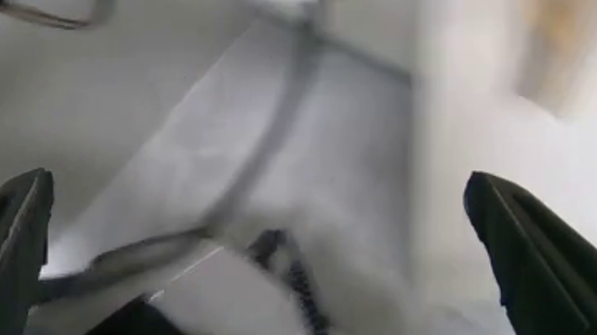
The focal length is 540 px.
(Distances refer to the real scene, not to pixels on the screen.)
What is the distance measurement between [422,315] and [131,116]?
0.543 m

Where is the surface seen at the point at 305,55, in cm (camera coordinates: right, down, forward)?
(1.0, -19.3, 96.1)

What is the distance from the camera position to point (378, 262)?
0.799m

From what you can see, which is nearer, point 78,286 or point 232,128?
point 78,286

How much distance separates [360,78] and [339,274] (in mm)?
325

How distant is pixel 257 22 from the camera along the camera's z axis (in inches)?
39.52

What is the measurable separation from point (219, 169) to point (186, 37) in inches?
8.99

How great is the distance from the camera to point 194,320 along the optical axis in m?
0.646

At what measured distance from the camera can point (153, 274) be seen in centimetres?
67.7

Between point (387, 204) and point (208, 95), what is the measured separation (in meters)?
0.387

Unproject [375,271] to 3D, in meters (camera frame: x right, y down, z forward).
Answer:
(0.109, 0.151, 0.795)

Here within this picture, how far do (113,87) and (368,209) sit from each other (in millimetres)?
436

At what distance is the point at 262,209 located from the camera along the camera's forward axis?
0.880 metres

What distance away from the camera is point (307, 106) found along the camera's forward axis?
36.56 inches

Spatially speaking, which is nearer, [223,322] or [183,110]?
[223,322]

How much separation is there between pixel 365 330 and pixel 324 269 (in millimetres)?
107

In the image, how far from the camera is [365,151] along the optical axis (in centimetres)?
87.5

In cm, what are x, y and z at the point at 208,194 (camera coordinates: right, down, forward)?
(-15.6, 4.7, 91.4)

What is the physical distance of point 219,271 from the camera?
27.04 inches

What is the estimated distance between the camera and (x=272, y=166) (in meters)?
0.905
